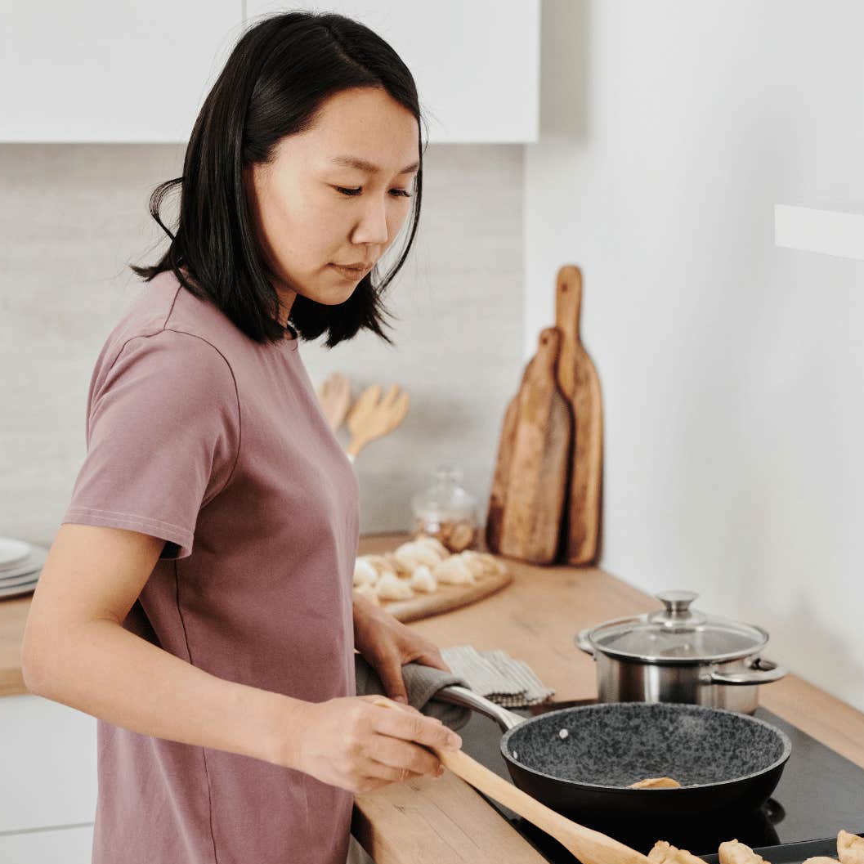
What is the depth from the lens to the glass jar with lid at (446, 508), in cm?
245.5
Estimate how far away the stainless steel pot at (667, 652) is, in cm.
164.7
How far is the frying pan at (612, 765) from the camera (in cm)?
150.8
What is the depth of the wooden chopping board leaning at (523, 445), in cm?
241.4
